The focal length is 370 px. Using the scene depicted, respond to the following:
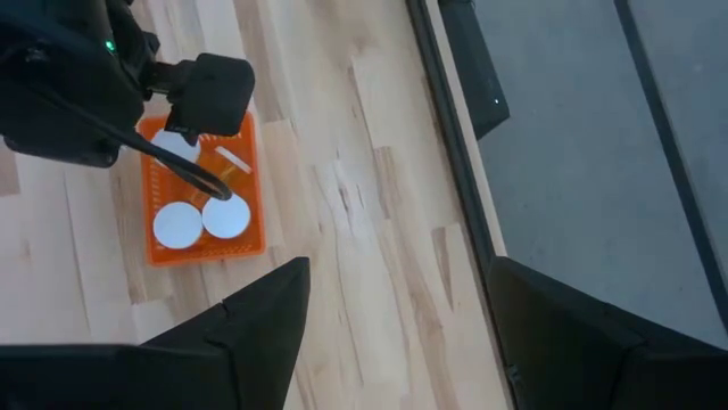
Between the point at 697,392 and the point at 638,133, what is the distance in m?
1.900

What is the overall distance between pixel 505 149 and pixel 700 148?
0.913 m

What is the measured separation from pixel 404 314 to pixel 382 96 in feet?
0.911

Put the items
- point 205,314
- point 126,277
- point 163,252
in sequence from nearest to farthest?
point 205,314 → point 163,252 → point 126,277

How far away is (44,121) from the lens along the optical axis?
0.172 meters

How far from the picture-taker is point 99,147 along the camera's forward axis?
220 mm

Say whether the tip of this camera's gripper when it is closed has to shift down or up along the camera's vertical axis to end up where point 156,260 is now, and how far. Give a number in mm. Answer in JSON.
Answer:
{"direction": "down", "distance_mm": 33}

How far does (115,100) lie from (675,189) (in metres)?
1.962

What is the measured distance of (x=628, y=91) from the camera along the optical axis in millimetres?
1569

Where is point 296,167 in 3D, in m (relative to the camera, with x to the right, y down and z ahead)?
(-0.082, -0.047, 0.451)

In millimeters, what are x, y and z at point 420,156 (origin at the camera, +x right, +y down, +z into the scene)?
(73, -65, 479)

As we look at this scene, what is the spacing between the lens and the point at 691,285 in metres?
1.471

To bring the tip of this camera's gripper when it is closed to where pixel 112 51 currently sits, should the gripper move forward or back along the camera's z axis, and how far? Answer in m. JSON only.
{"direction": "forward", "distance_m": 0.056}

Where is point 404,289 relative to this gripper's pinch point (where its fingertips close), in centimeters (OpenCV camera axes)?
(3.9, 8.2, 34.3)

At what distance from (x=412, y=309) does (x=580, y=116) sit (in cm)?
143.7

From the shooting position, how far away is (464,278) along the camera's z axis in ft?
1.529

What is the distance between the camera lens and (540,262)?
138.4 centimetres

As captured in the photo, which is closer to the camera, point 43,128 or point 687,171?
point 43,128

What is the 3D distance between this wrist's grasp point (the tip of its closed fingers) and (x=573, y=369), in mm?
51

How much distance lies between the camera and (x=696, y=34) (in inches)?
65.42

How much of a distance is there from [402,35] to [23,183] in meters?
0.481

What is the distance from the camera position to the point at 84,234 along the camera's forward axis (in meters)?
0.403

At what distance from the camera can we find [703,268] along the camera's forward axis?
4.903 ft

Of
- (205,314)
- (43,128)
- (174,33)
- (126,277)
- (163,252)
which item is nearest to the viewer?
(205,314)

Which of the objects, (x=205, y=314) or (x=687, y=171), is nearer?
(x=205, y=314)

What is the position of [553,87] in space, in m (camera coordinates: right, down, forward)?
(0.779, -0.491, 1.506)

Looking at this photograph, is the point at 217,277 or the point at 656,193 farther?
the point at 656,193
